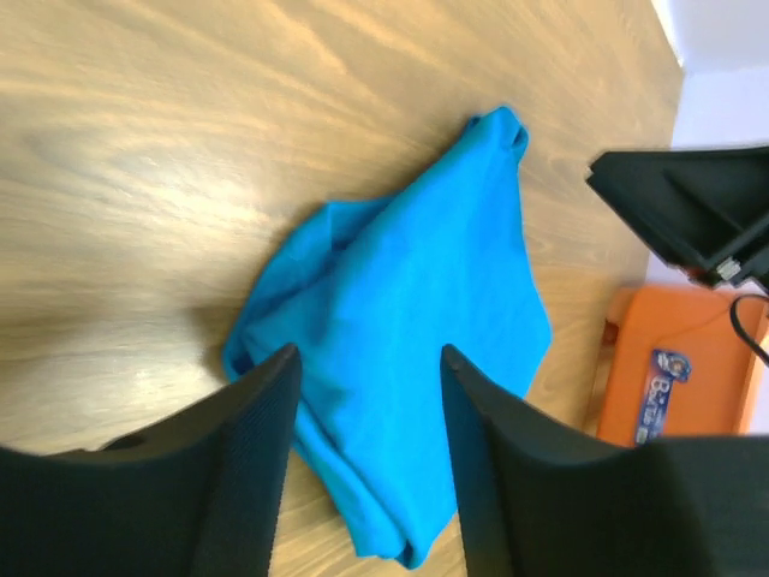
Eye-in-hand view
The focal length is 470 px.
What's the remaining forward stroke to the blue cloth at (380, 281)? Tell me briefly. Close to 5.4 centimetres.
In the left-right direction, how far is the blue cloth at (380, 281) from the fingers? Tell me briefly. Should be 0.3 centimetres right.
